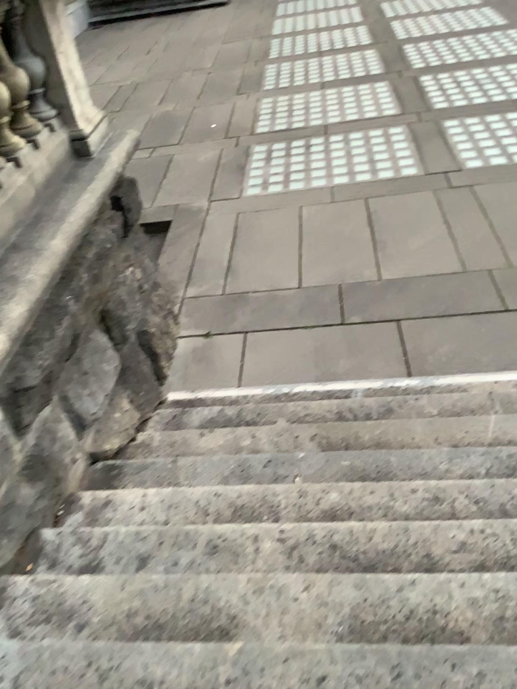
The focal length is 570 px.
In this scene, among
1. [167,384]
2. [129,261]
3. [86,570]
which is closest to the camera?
[86,570]

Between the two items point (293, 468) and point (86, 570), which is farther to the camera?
point (293, 468)

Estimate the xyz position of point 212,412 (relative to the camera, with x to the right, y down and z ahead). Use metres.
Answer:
(-0.31, 0.53, 4.03)

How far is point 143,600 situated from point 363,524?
972 millimetres

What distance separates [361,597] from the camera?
204 cm

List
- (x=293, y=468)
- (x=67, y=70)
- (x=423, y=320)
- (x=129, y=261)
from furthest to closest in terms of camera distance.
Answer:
1. (x=423, y=320)
2. (x=129, y=261)
3. (x=67, y=70)
4. (x=293, y=468)

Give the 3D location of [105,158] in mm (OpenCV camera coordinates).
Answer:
(-982, -1151, 3676)

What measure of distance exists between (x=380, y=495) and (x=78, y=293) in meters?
1.84

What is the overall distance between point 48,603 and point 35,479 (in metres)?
0.61

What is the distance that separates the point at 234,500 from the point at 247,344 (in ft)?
7.32

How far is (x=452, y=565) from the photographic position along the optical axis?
217 centimetres

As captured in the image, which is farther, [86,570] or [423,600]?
[86,570]

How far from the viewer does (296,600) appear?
2.06m

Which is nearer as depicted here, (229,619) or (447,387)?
(229,619)

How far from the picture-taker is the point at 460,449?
10.0 ft

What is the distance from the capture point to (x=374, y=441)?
328 cm

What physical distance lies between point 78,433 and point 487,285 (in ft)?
11.9

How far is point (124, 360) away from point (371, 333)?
2.07 meters

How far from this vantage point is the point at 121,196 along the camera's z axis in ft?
13.0

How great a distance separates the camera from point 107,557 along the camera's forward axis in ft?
7.99

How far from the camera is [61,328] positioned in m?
2.83

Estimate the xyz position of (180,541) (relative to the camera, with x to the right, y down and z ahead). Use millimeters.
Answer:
(-335, 890, 2488)

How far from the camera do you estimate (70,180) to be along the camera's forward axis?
3334 millimetres
